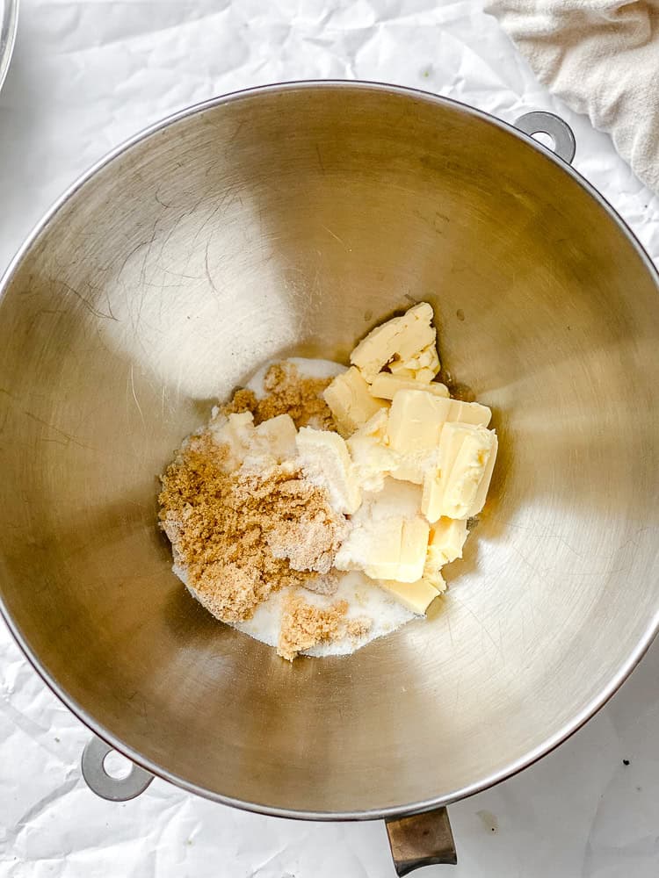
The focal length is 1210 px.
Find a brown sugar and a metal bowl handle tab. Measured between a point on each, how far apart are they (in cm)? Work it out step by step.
Brown sugar: pixel (243, 527), depth ≈ 44.0 cm
Metal bowl handle tab: pixel (108, 781), depth ≈ 42.9 cm
Gap in the image plane ≈ 10.2 cm
Depth gap = 44.0 - 42.9 = 1.1 cm
Distance = √(gap in the image plane² + depth gap²) = √(10.2² + 1.1²) = 10.3 cm
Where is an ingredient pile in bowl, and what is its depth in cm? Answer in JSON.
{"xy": [330, 494], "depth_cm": 44.5}
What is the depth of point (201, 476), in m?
0.447
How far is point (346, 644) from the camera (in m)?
0.444
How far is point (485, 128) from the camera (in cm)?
40.1
